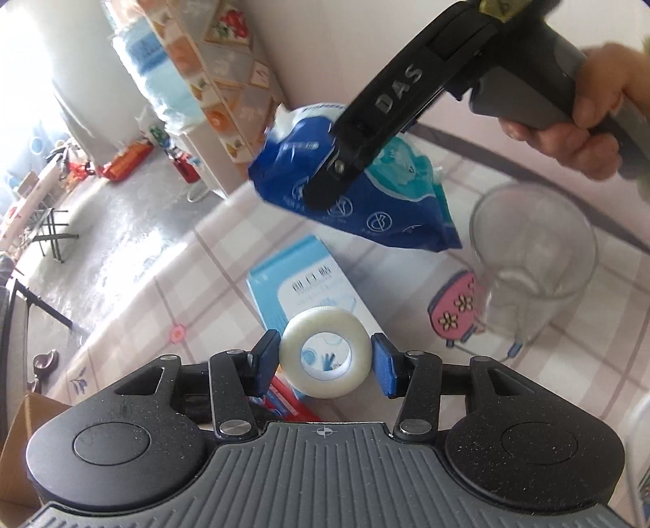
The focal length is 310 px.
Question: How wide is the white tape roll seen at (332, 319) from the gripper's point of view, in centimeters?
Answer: 3.9

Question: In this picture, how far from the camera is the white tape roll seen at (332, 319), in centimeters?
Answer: 12.7

